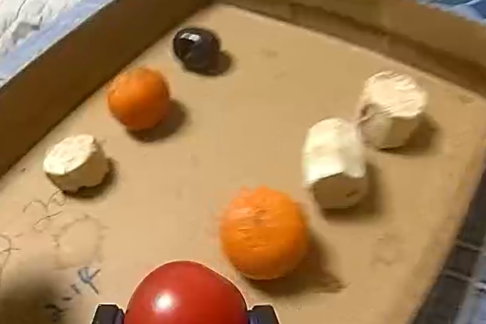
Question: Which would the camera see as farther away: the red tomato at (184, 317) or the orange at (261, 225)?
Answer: the orange

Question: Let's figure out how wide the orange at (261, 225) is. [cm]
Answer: about 3.2 centimeters

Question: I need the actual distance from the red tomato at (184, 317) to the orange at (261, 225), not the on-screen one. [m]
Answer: about 0.065 meters

